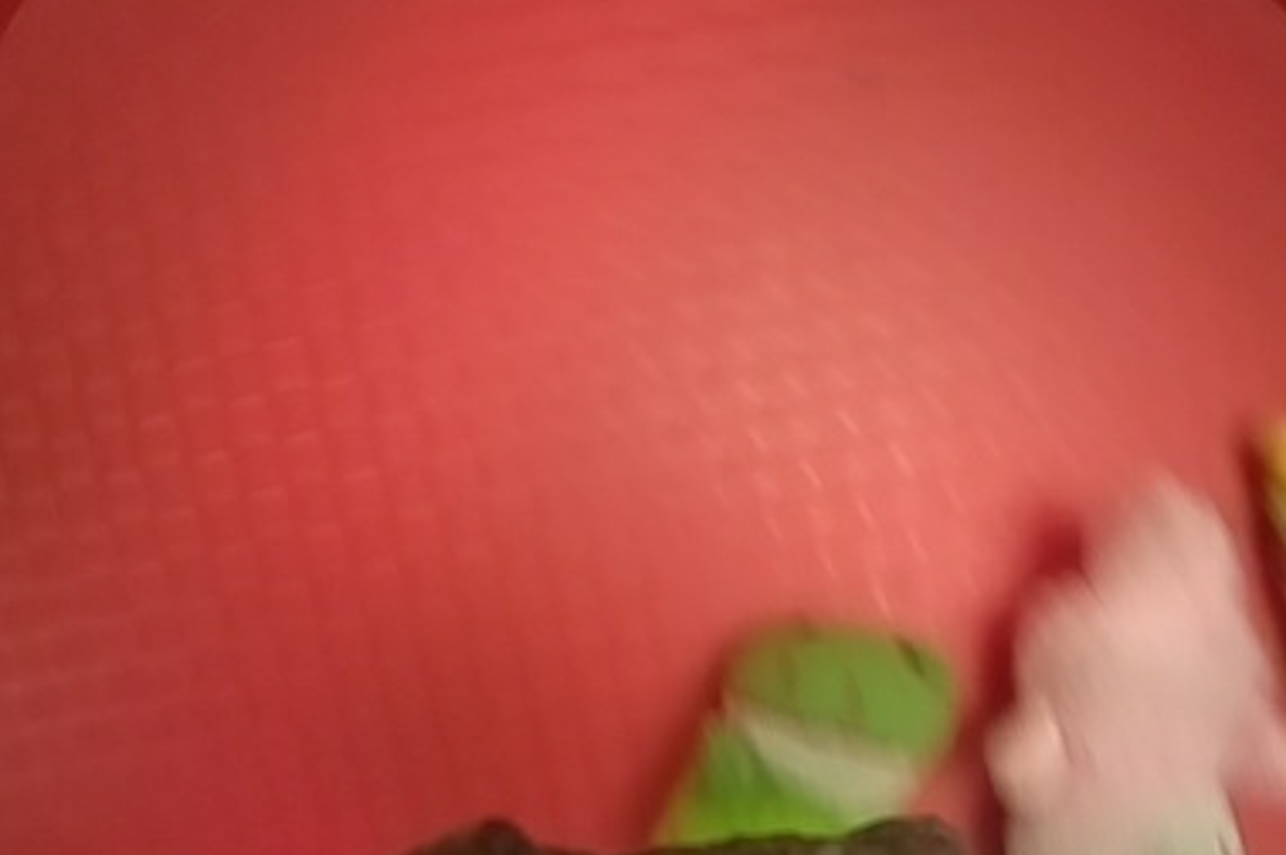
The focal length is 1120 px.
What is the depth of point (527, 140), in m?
0.19
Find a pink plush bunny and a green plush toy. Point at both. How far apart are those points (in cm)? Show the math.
Pink plush bunny: pixel (1141, 717), depth ≈ 18.5 cm
Green plush toy: pixel (833, 727), depth ≈ 18.9 cm
Gap in the image plane ≈ 5.1 cm
Depth gap = 18.9 - 18.5 = 0.4 cm
Distance = √(gap in the image plane² + depth gap²) = √(5.1² + 0.4²) = 5.1 cm
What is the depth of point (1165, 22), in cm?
20.1
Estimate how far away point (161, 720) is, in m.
0.20
